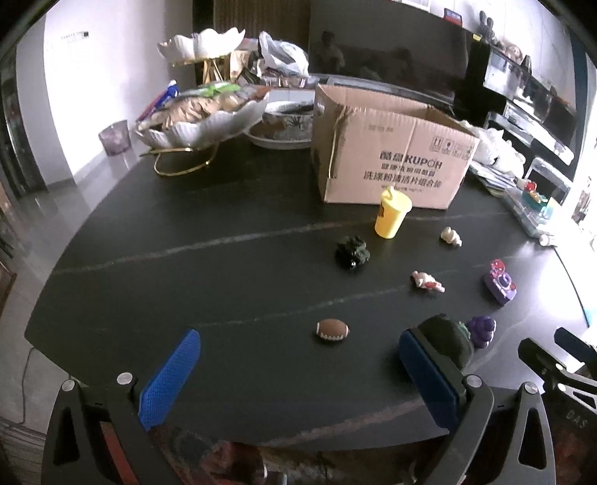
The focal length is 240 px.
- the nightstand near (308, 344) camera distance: No nightstand in view
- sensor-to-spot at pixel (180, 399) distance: 15.6 centimetres
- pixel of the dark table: (183, 262)
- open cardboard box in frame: Yes
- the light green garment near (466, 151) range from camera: Not in view
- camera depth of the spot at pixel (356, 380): 18.0 centimetres
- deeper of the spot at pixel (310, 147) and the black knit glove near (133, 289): Can't see any black knit glove
